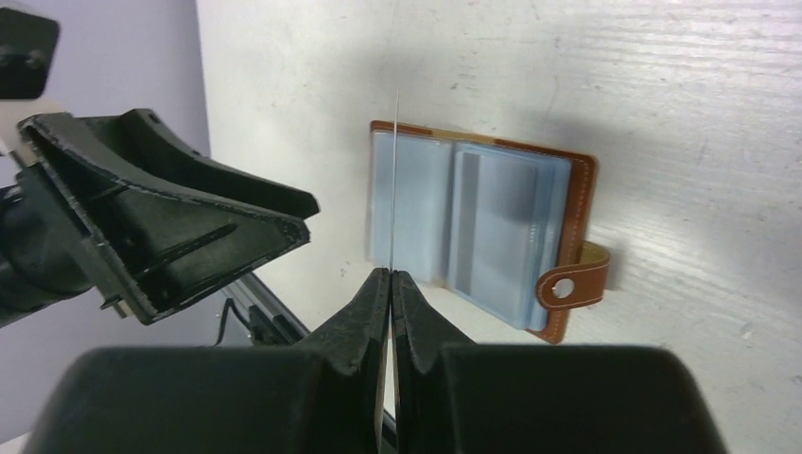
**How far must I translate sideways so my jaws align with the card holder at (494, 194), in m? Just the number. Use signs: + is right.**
+0.055

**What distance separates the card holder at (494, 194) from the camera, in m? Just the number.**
0.223

